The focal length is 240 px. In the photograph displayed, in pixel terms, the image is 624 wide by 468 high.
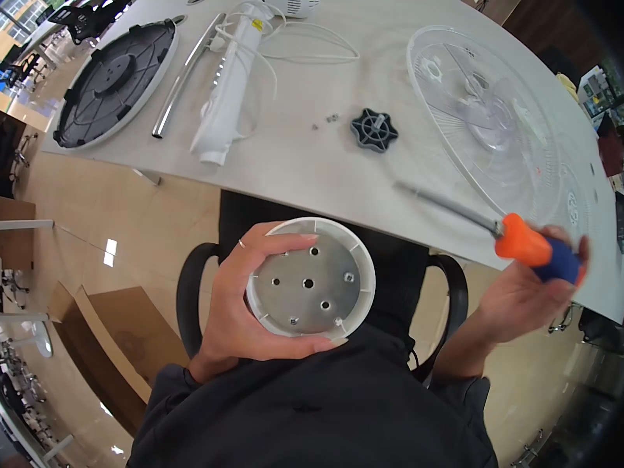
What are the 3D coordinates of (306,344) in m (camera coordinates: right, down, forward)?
(-0.003, 0.081, 0.165)

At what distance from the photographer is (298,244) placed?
0.592 ft

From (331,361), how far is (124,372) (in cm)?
77.8

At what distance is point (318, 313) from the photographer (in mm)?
186

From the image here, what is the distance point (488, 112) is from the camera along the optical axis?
324 millimetres

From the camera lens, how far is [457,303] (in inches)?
17.28

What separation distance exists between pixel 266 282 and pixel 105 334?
0.81 metres

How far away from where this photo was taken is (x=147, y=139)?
1.142 ft

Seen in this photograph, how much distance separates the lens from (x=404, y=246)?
46.6cm

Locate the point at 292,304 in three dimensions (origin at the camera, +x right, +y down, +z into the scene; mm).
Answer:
(-16, 57, 189)

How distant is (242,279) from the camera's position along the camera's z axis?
6.85 inches

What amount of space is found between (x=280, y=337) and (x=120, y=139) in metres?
0.50

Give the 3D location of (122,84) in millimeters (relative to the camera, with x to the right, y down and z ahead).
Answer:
(-426, -355, 340)

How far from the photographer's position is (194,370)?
0.28 metres

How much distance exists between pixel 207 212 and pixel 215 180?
0.87m

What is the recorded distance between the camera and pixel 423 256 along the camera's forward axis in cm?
51.1

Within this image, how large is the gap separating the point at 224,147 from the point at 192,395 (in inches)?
13.11
